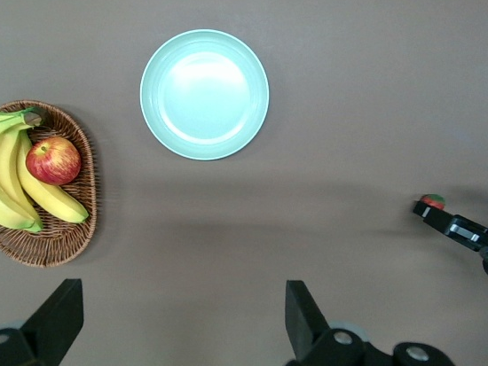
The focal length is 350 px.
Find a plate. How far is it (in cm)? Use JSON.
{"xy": [205, 87], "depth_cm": 54.1}
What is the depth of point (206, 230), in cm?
58.1
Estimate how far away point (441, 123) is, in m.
0.532
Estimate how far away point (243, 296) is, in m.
0.594
